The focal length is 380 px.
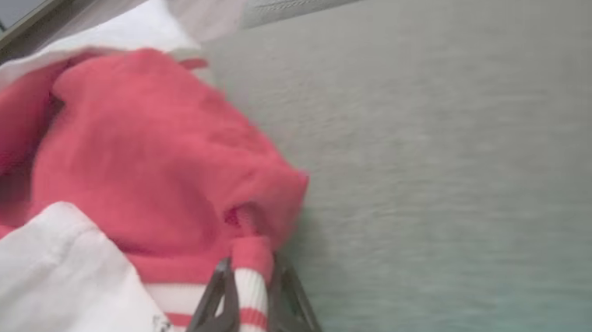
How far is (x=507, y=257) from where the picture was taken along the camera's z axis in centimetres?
9.7

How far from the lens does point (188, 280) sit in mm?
103

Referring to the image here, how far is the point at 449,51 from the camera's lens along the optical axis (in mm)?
176

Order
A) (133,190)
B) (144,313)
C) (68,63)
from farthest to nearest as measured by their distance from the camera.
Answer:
(68,63), (133,190), (144,313)

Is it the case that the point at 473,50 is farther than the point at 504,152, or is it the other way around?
the point at 473,50

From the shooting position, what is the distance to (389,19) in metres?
0.221

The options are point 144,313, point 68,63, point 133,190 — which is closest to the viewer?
point 144,313

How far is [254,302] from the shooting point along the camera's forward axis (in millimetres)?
78

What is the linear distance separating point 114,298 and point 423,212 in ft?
0.298

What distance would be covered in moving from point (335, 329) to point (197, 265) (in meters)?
0.042

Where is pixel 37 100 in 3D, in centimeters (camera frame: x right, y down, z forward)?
(-10.8, -2.8, 15.6)

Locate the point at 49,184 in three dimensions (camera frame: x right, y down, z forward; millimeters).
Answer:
(-90, 6, 131)

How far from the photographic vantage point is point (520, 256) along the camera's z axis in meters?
0.097

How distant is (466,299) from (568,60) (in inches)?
4.18

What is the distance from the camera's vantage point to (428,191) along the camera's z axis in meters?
0.118

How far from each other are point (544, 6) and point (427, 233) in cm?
13.8

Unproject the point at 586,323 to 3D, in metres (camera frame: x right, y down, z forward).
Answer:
(0.061, 0.033, 0.082)

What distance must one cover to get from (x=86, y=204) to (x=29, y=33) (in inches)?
113.20

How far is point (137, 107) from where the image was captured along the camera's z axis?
0.372ft

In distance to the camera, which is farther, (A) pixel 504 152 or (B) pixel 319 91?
(B) pixel 319 91

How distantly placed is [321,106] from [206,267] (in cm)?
8.9

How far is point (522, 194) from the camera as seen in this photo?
11.0 cm
